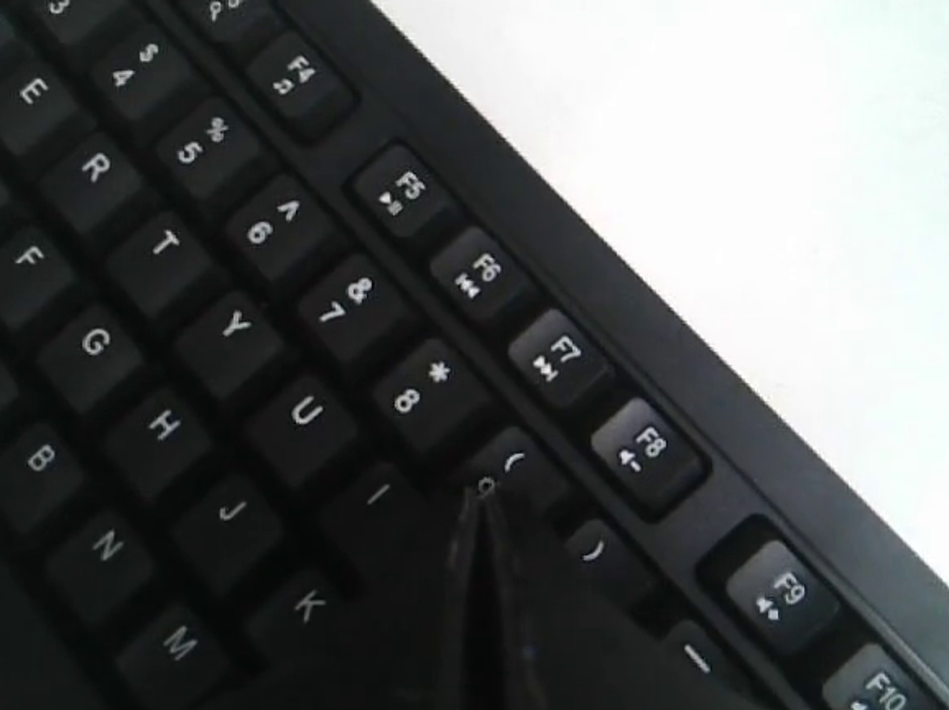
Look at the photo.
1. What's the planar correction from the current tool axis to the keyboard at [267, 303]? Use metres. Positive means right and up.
(-0.034, 0.036)
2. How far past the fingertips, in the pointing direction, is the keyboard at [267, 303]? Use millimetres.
28
